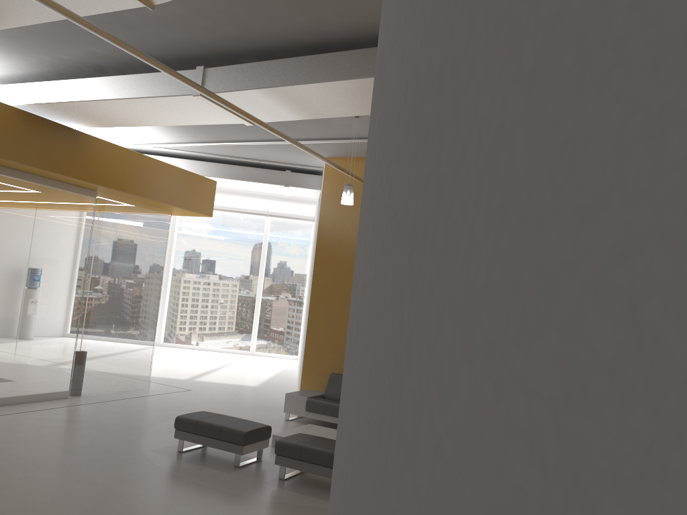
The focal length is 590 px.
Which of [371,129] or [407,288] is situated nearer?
[407,288]

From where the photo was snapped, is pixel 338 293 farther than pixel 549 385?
Yes

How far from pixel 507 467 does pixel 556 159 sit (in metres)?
0.30

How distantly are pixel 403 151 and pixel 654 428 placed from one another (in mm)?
1207

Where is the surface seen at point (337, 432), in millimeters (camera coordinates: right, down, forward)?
(-23, 719, 2437)

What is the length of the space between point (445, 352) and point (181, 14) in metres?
5.65

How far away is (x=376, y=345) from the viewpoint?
160 centimetres

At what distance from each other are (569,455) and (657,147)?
24 cm

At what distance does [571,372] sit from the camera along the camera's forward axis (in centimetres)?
48

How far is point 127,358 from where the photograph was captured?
10.3 metres

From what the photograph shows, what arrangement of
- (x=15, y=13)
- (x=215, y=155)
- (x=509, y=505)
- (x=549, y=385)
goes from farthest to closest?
(x=215, y=155) → (x=15, y=13) → (x=509, y=505) → (x=549, y=385)

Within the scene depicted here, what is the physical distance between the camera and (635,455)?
0.38 metres

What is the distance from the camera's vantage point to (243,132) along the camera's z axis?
380 inches

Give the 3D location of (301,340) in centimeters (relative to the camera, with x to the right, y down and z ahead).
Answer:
(-107, 212, 1524)

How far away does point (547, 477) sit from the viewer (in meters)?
0.50

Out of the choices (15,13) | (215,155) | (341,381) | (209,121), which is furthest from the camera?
(215,155)

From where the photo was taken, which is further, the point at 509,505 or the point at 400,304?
the point at 400,304

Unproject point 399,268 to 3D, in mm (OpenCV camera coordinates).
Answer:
(129, 25, 1370)

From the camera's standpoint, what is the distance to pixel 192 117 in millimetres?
7395

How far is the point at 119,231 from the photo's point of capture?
9.99m

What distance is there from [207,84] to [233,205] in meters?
11.8

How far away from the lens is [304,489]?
6.10 m

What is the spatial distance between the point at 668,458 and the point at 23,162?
8779mm
